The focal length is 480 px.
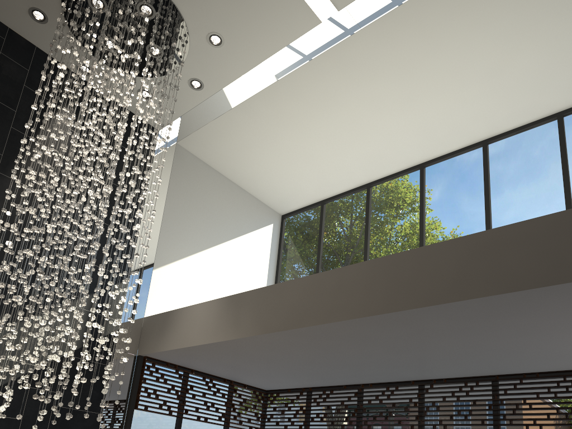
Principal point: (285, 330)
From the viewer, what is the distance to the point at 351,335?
4.37 metres

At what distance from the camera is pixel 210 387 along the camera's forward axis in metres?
6.62

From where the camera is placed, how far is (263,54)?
17.4 feet

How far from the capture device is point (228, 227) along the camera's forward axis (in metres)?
7.45

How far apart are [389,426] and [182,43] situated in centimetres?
502

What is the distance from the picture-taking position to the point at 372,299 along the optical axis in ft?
12.7

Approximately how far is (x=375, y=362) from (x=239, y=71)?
12.1ft

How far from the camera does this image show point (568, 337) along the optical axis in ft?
12.8

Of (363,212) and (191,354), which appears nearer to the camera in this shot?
(191,354)

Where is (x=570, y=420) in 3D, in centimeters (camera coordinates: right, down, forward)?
(281, 90, 476)

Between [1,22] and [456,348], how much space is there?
19.6ft

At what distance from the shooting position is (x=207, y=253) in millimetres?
7043

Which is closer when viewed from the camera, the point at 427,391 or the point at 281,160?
the point at 427,391

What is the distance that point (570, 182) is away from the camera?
5414 millimetres

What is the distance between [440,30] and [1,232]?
16.1ft

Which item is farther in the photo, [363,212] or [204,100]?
[363,212]

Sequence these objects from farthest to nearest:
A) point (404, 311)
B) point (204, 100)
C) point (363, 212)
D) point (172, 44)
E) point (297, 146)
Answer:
point (363, 212) → point (297, 146) → point (204, 100) → point (172, 44) → point (404, 311)

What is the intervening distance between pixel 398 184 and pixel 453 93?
1.60 meters

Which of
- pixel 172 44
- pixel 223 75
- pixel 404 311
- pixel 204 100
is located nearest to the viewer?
pixel 404 311

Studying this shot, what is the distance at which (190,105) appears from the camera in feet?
20.1

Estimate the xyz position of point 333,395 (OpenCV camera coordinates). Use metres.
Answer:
(0.66, 0.90, 6.70)

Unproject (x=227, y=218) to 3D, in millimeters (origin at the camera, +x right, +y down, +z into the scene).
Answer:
(-911, -1725, 7448)

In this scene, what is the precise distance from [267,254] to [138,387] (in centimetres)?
334
